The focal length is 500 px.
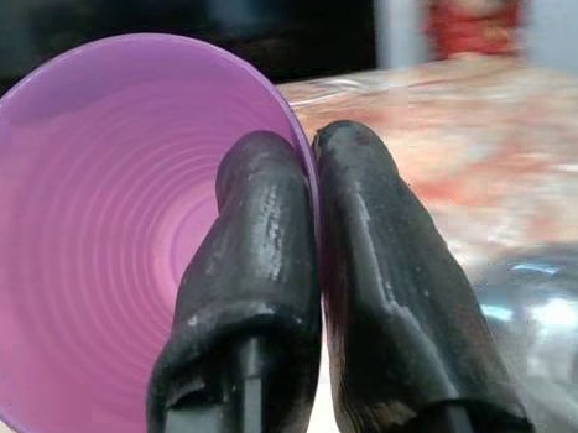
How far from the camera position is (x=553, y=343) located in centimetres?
25.8

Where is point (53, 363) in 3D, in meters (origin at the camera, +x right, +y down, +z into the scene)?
(-0.049, 0.031, 0.106)

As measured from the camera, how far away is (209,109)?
12.2cm

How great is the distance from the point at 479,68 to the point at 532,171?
0.475 m

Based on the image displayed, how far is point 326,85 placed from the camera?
0.873 meters

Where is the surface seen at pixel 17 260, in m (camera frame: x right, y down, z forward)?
(-0.062, 0.010, 0.114)

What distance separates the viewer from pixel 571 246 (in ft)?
0.924

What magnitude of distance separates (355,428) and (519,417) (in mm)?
22

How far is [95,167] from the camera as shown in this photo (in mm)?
129

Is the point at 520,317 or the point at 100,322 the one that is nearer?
the point at 100,322

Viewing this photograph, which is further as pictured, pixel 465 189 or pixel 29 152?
pixel 465 189

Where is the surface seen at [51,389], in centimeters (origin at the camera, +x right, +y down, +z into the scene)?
(-4.7, 3.4, 10.0)

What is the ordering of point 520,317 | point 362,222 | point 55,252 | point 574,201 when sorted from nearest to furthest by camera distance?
point 362,222 < point 55,252 < point 520,317 < point 574,201

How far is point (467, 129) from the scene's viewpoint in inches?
23.51

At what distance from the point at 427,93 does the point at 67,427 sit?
795 millimetres

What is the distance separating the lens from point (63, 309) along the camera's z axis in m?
0.119

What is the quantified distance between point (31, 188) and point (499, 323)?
0.243m

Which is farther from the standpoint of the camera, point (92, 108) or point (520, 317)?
point (520, 317)

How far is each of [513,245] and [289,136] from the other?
12.52 inches

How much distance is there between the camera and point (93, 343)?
0.119 meters

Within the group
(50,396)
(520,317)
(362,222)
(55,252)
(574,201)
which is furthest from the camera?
(574,201)

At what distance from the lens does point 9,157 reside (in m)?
0.111

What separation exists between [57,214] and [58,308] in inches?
0.92
